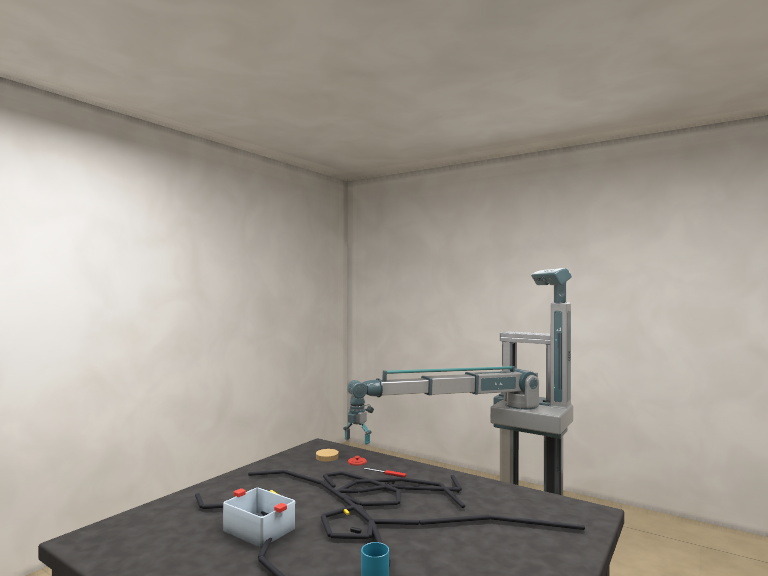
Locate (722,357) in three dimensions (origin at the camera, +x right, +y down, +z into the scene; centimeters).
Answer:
(213.5, 43.8, 301.8)

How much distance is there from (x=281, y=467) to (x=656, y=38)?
2400mm

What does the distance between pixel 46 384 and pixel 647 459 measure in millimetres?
3719

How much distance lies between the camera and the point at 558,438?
247.7 centimetres

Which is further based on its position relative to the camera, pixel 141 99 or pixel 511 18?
pixel 141 99

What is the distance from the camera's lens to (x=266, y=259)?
3842mm

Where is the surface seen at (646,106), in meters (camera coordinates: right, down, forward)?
(1.517, -1.049, 2.765)

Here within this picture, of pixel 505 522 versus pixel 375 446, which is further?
pixel 375 446

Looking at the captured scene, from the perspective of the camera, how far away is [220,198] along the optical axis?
3479 mm

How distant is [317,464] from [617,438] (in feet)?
7.68

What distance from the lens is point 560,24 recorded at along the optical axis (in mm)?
1912

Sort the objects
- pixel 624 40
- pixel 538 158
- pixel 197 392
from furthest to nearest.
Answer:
pixel 538 158 > pixel 197 392 > pixel 624 40

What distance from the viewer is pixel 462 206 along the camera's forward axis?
4020mm

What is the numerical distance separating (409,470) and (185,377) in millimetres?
1932

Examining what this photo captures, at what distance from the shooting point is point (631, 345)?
10.845 ft

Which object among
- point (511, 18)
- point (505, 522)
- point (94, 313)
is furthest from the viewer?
point (94, 313)

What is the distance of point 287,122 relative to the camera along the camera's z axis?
3.04 metres

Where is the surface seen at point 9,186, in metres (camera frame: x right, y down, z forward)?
(-1.900, -0.515, 2.427)

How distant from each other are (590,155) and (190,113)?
2723 millimetres

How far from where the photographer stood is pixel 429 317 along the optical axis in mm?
4192

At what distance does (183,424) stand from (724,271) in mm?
3654

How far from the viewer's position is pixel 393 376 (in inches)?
173.25

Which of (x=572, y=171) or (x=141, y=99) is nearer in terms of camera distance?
(x=141, y=99)
